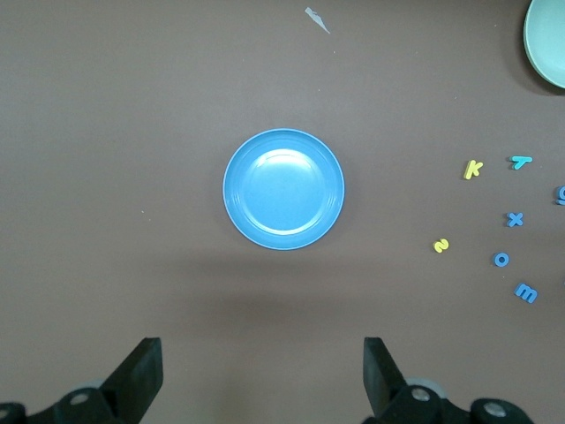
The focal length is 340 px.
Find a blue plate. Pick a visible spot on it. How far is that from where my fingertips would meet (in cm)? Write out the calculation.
Where the fingertips would meet: pixel (263, 345), depth ≈ 16.4 cm
Blue plate: pixel (283, 178), depth ≈ 57.2 cm
Forward = object depth - fingertip depth = 57.2 - 16.4 = 40.8 cm
Right of the fingertips ≈ 0.8 cm
Down from the fingertips ≈ -12.4 cm
Total distance = sqrt(forward^2 + right^2 + down^2) = sqrt(40.8^2 + 0.8^2 + (-12.4)^2) = 42.7 cm
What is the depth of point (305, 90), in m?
0.563
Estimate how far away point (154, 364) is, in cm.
14.4
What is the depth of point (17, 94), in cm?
55.1
